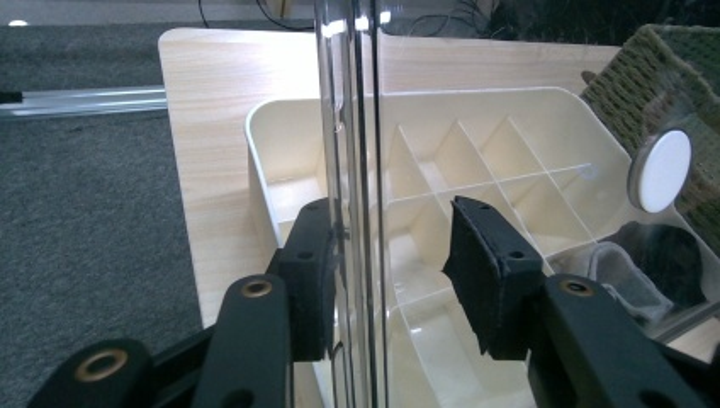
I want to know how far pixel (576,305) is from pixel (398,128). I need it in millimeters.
225 mm

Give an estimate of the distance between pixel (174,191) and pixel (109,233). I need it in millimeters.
173 mm

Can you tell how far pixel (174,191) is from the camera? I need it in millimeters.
938 mm

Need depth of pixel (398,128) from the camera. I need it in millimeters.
273 mm

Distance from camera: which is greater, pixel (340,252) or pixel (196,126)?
Pixel (196,126)

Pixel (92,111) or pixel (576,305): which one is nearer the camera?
Pixel (576,305)

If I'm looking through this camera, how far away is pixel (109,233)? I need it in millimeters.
840 mm

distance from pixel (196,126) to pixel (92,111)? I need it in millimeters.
933 mm

